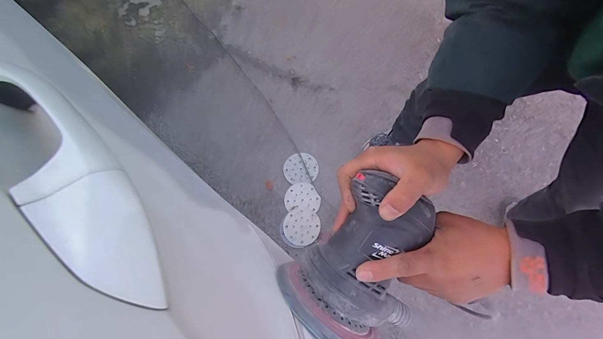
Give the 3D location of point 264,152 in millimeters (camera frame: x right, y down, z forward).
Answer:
(-162, -73, 1161)

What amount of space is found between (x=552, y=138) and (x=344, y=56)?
964mm

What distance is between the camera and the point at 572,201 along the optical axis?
0.562 meters

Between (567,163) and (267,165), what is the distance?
921mm

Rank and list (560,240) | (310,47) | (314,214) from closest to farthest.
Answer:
(560,240), (314,214), (310,47)

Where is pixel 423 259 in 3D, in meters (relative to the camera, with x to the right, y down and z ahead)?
(0.127, 0.094, 0.276)

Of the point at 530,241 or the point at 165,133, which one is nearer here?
the point at 530,241

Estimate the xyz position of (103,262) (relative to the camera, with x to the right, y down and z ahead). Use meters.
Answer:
(-0.103, 0.049, 0.138)

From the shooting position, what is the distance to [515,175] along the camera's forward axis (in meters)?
1.086

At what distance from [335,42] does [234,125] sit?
2.203 ft

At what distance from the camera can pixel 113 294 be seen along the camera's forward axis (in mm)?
133

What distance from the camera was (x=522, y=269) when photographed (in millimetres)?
266

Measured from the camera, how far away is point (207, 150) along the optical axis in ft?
3.863

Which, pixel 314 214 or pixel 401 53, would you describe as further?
pixel 401 53

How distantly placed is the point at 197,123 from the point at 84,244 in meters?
1.165

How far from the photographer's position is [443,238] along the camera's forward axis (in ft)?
0.967

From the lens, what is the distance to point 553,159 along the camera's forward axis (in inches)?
42.36

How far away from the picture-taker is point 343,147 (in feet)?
3.749

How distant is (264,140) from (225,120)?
21.3 cm

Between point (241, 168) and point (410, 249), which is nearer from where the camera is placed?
point (410, 249)

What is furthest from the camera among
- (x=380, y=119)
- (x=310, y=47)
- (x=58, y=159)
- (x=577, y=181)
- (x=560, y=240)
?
(x=310, y=47)

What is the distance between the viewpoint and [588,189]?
0.533m
